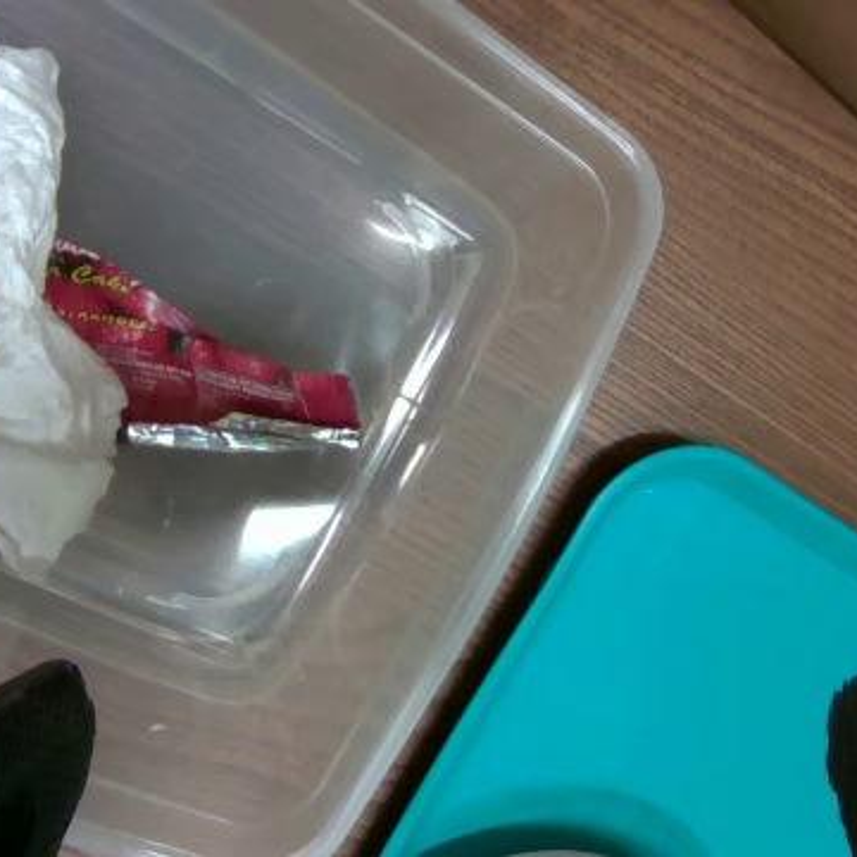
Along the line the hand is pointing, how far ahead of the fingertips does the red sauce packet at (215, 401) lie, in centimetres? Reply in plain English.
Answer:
Along where the gripper points, the separation between its tips and the red sauce packet at (215, 401) is 13.0 cm.
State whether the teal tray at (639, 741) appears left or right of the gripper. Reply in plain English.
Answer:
To grasp the teal tray at (639, 741), the jaws have to slide right.
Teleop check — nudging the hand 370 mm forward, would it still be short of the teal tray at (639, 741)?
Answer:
Nope
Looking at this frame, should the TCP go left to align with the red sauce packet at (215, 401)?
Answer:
Yep
